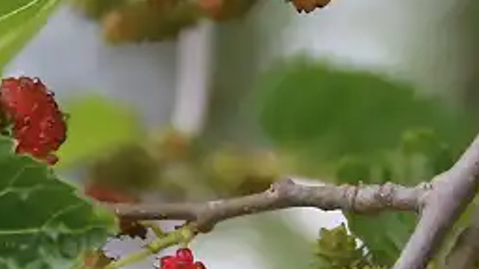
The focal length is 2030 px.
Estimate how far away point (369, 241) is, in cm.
42.6
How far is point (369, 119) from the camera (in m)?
0.600
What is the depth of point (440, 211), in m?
0.377
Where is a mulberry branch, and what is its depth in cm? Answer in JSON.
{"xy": [282, 202], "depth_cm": 39.1}
